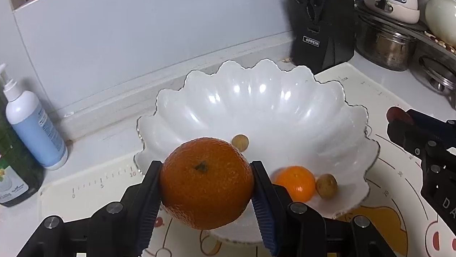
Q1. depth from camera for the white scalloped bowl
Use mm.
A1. 337

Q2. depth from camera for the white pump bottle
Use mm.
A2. 241

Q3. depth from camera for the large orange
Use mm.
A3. 89

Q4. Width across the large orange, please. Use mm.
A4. 44

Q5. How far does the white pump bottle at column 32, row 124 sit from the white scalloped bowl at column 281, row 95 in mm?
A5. 377

